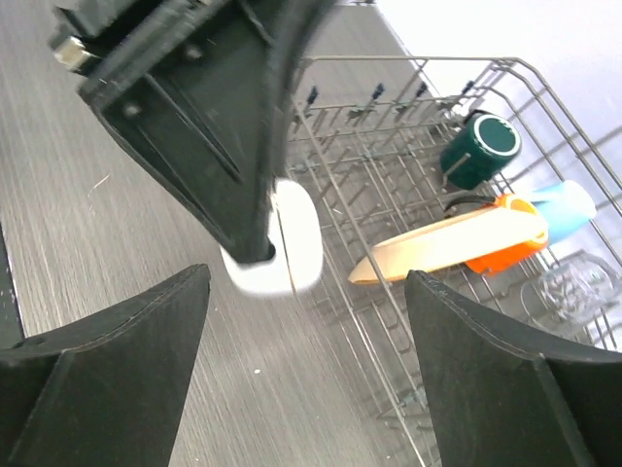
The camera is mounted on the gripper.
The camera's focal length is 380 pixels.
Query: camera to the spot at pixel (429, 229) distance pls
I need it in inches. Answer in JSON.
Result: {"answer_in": 17.8}
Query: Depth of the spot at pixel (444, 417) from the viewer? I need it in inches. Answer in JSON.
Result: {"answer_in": 4.2}
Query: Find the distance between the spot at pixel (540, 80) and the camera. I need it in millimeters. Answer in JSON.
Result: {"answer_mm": 592}
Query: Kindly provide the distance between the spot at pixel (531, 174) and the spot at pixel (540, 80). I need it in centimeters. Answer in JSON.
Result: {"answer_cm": 14.9}
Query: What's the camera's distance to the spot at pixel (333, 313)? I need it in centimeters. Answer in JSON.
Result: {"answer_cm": 46.4}
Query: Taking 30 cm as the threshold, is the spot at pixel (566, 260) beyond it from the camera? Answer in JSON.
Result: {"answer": true}
